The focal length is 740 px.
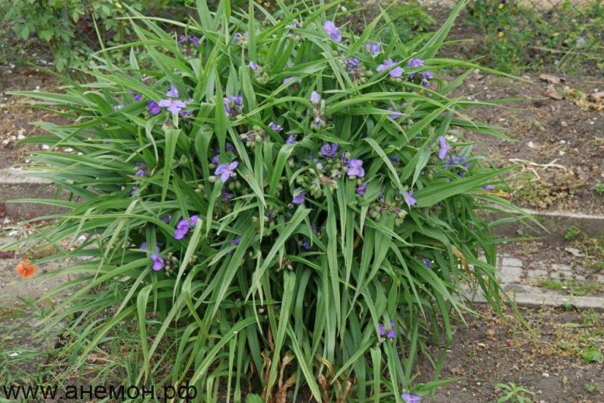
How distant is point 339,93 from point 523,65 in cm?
331

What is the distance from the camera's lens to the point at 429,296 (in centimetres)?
293

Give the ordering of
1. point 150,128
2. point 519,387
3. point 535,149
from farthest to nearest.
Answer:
1. point 535,149
2. point 519,387
3. point 150,128

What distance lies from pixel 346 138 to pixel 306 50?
36 cm

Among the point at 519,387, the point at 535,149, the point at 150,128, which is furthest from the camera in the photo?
the point at 535,149

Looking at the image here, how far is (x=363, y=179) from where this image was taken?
2.56m

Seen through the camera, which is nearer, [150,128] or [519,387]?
[150,128]

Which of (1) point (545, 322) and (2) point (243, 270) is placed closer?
(2) point (243, 270)

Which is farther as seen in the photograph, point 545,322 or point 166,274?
point 545,322

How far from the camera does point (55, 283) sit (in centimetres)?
359

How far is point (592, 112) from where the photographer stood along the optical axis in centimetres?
476

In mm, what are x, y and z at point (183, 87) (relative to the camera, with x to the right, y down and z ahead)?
(-427, -411, 2686)

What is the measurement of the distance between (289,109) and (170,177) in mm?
466

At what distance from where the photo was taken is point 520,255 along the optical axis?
402cm

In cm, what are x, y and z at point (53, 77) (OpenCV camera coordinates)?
(-179, -90, 536)

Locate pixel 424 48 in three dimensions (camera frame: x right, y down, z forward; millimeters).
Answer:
(448, -562, 2729)

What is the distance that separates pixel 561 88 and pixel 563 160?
86 centimetres

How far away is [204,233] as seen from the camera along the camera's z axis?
8.17ft

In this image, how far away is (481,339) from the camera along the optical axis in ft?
10.3

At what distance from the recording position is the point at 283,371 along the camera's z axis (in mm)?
2644

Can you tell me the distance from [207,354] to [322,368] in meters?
0.40

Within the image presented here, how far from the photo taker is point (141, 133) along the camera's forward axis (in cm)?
249

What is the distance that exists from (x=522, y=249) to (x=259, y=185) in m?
2.15
